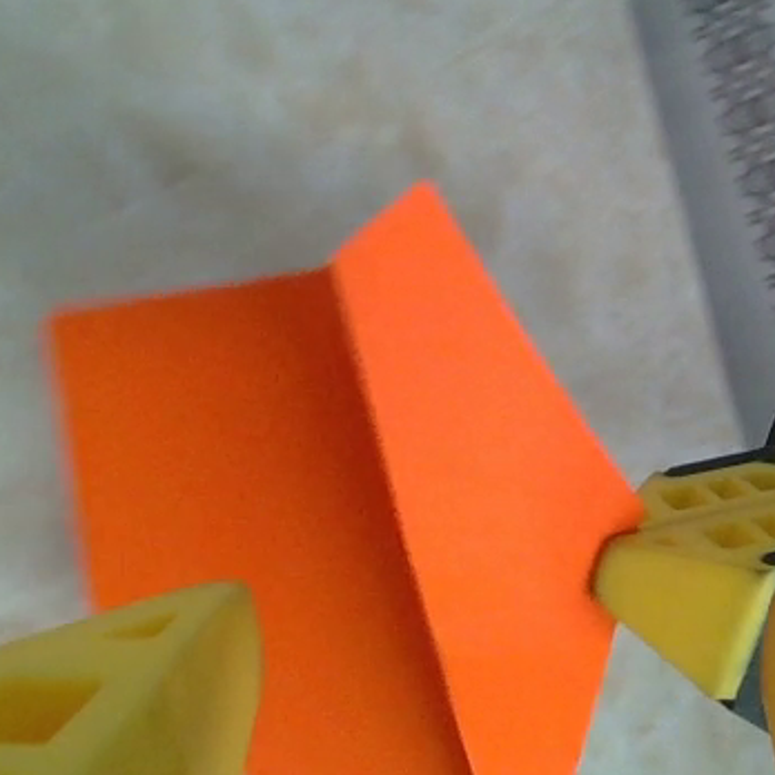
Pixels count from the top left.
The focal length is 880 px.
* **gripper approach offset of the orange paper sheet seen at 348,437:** 0.089 meters
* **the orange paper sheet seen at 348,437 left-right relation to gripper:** left
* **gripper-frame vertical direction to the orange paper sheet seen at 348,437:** down
